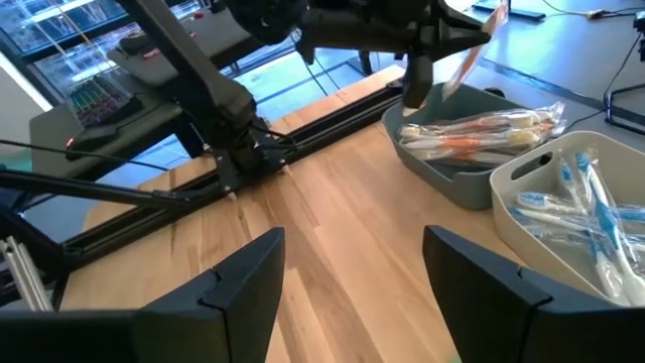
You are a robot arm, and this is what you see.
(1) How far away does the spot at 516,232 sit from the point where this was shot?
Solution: Approximately 34.2 centimeters.
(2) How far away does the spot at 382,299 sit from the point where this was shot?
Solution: Approximately 36.8 centimeters.
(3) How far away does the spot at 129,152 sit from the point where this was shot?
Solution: Approximately 75.7 centimeters.
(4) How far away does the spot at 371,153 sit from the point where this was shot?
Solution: Approximately 56.7 centimeters.
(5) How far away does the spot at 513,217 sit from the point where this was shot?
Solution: Approximately 36.5 centimeters.
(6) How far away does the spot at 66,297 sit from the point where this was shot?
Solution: Approximately 51.0 centimeters.
